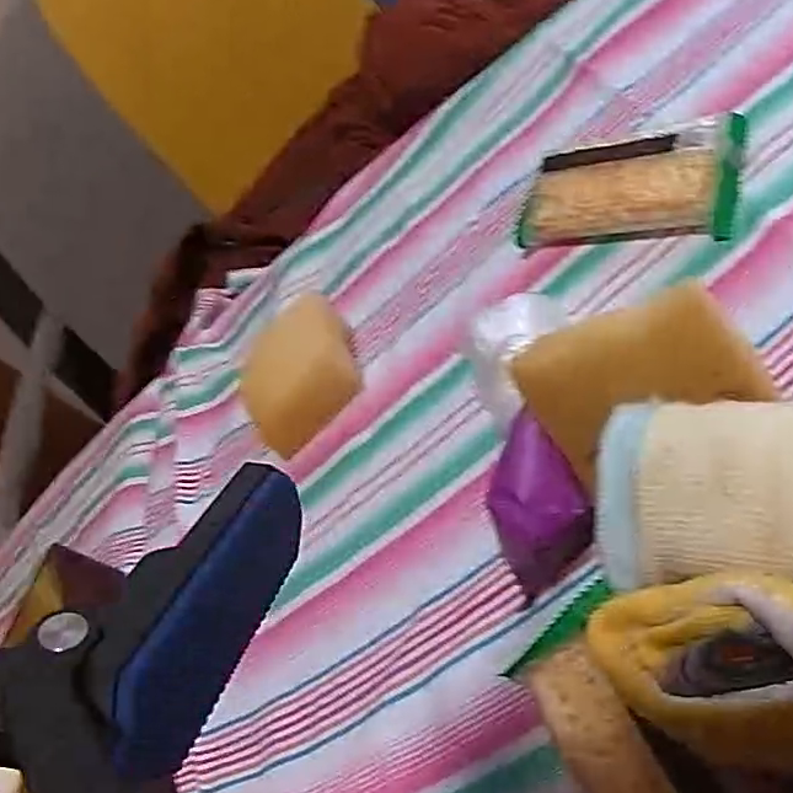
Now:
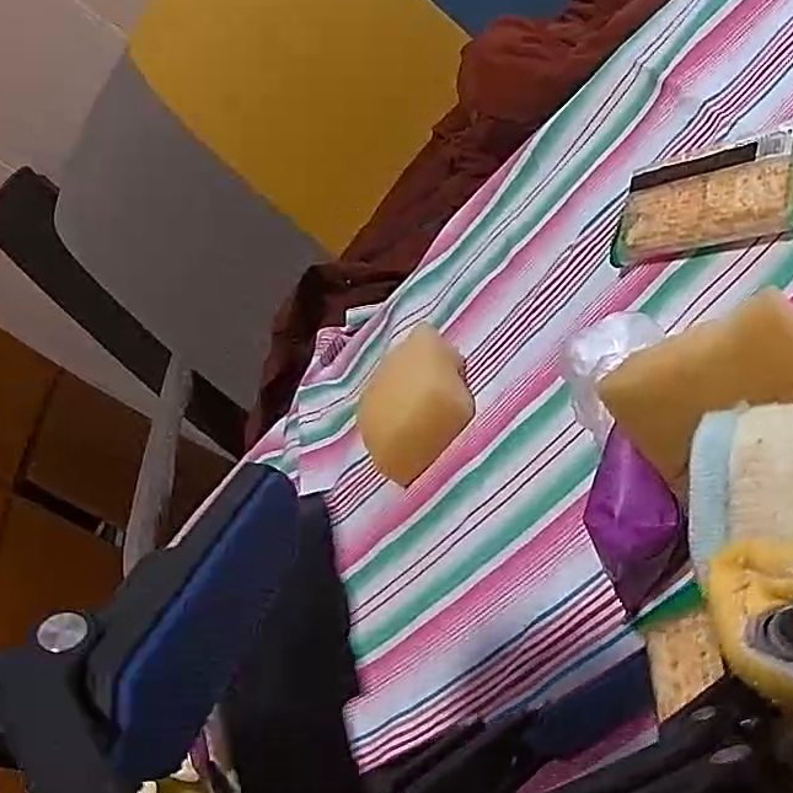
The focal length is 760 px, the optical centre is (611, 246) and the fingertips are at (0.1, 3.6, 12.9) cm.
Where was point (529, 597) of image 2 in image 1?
[421, 578]
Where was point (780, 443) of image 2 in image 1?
[688, 448]
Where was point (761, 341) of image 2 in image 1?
[679, 330]
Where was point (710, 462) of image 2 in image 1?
[619, 460]
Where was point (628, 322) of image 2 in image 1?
[532, 304]
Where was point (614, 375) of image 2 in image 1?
[524, 356]
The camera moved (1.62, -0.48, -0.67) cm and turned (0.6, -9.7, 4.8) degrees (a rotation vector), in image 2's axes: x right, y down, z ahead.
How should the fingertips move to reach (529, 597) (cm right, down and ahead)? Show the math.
Same point in image 1: (421, 578)
Lens distortion: too large to triangulate
Depth ≈ 29.4 cm
Right of the camera ≈ -3.4 cm
Down from the camera ≈ 14.8 cm
Offset = (right, down, depth) - fingertips = (-3.4, 14.8, 29.4) - (0.1, 3.6, 12.9) = (-3.5, 11.2, 16.5) cm
Would the fingertips close on that exact spot? no
